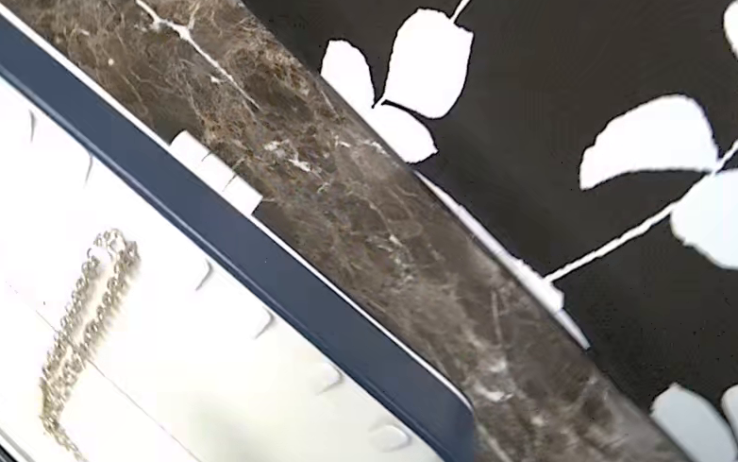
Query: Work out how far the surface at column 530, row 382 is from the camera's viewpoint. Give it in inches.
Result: It's 22.1 inches away.
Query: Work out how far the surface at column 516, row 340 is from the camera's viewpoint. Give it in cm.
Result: About 57.8 centimetres from the camera.
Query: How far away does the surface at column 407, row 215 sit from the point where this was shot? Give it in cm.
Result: Estimated at 58.7 centimetres.
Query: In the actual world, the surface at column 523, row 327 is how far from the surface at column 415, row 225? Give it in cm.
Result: ~11.1 centimetres
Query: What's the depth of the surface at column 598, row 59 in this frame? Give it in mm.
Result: Somewhere near 537 millimetres.
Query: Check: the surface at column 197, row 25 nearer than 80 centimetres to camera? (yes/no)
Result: Yes.
